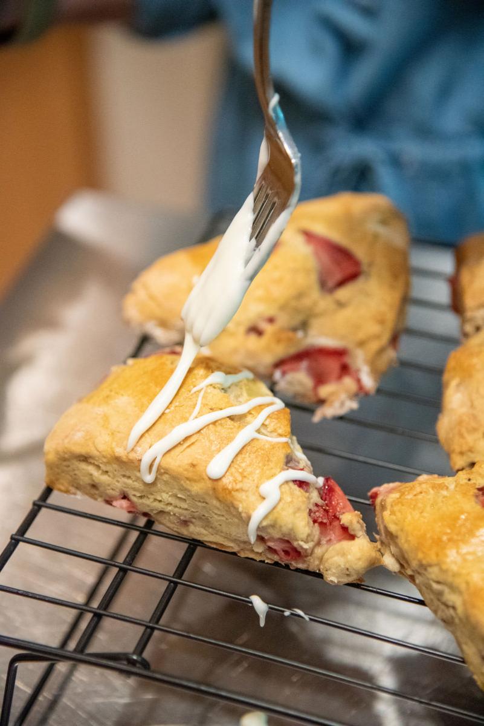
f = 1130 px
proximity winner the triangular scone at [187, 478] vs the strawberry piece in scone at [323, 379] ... triangular scone
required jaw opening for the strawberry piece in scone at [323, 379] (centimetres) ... 2.4
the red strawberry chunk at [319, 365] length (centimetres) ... 2.5
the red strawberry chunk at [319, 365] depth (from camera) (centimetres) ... 37.3
